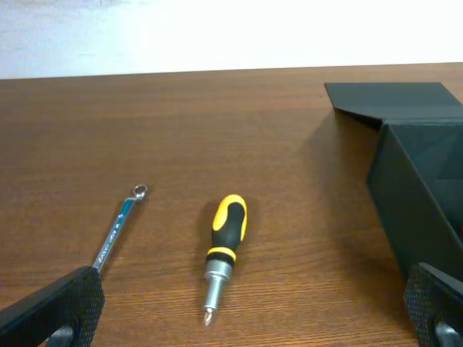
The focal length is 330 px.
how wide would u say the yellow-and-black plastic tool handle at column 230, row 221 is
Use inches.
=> 1.1 inches.
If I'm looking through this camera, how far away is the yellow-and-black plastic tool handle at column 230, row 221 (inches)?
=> 11.3 inches.
